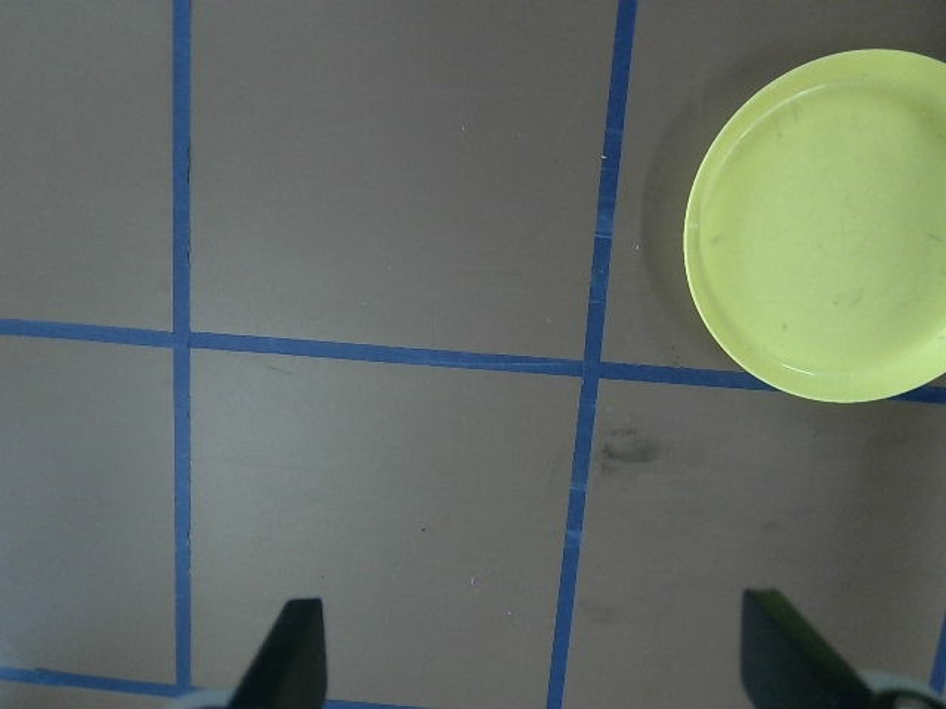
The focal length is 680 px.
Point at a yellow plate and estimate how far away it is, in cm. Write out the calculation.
Position in the image: (816, 228)
Edges: (815, 61), (815, 398)
Apparent size = 398 - 61 = 337 px
Real size ≈ 17.9 cm
Depth = focal length × real size / apparent size = 680 × 17.9 / 337 = 36.1 cm
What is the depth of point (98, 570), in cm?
43.9
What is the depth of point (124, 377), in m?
0.413
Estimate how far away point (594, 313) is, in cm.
39.3
